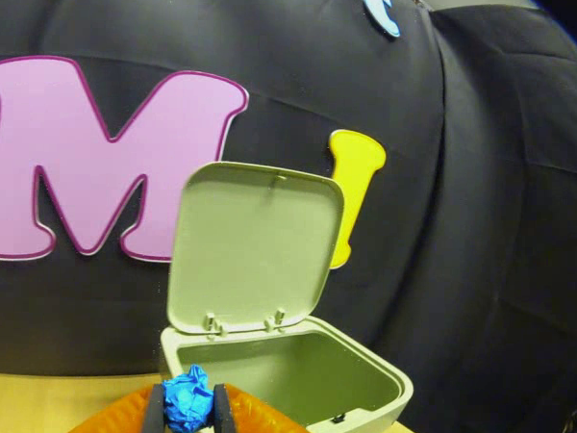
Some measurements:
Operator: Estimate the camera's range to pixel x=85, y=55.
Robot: I'd estimate 28.1 centimetres.
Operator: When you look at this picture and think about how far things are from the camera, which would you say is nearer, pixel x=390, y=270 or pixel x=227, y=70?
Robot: Pixel x=227, y=70, I think.
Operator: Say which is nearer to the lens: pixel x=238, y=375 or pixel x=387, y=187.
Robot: Pixel x=238, y=375 is closest.
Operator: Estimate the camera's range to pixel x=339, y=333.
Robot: It's about 32.5 centimetres away.
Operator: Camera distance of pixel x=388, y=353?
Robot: Its depth is about 75.3 centimetres.
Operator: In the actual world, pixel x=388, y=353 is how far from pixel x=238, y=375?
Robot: Estimated: 58.6 centimetres.
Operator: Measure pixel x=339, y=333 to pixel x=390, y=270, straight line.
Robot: I'd say 45.5 centimetres.
